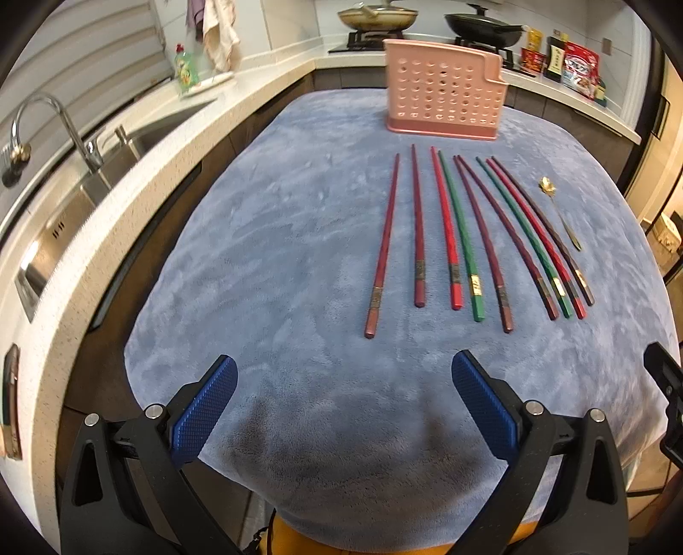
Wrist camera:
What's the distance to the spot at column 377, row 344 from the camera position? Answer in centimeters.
18
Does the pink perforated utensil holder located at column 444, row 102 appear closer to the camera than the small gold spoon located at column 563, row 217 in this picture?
No.
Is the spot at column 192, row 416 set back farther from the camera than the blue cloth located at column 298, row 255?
No.
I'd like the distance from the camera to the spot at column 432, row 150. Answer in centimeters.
31
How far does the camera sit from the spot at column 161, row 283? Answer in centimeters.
23
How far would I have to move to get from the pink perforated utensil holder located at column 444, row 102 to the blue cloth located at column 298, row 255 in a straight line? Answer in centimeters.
30
